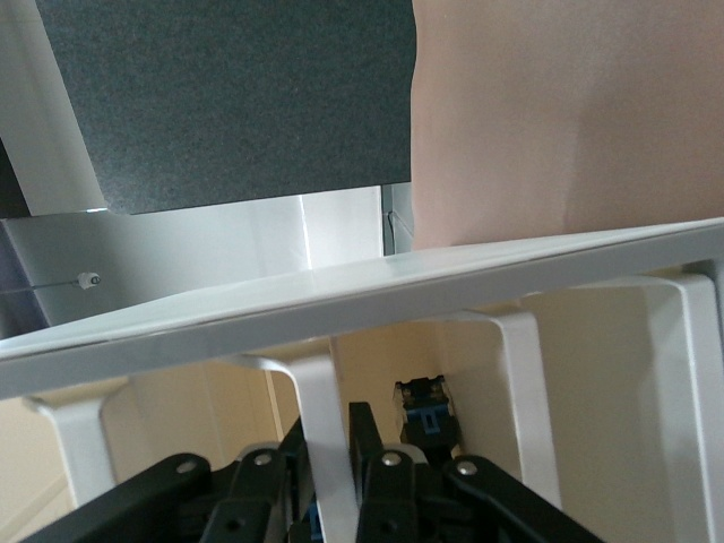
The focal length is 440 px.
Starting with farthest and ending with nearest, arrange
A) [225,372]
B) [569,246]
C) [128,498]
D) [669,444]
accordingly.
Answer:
[225,372] > [669,444] > [569,246] > [128,498]

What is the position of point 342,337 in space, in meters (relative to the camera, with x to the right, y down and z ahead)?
(-0.014, 0.037, 0.262)

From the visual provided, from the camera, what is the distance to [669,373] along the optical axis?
166 millimetres

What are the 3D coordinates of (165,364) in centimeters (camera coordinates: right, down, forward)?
(-5.7, 2.5, 12.4)

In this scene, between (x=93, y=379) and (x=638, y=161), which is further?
(x=638, y=161)

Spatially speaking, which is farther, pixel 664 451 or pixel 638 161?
pixel 638 161

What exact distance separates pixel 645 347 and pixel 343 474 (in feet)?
0.43

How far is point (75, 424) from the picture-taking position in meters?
0.12

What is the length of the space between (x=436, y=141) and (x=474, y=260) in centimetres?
36.4

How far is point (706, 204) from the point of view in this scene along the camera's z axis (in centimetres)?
17.2

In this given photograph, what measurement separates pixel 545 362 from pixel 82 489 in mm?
205

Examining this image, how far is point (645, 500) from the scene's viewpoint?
19.4 centimetres

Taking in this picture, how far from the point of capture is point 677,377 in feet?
0.53

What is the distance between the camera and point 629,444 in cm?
19.7

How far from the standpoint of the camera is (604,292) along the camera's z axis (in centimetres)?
19.1

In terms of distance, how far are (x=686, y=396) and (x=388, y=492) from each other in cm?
12.8

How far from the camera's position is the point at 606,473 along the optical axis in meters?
0.21

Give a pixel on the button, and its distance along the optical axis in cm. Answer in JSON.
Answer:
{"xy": [422, 410], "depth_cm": 24.7}
